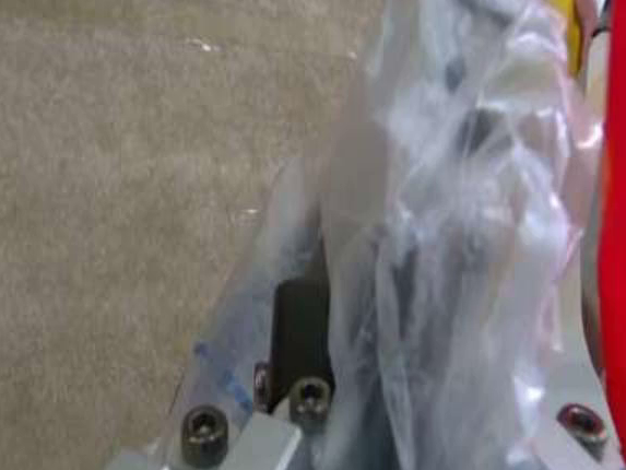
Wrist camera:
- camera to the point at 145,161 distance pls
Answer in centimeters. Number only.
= 52.4
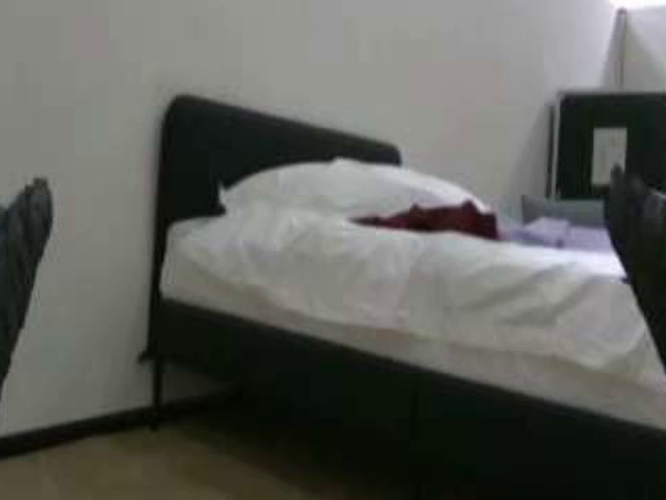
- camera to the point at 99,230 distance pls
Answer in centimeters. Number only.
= 182.8
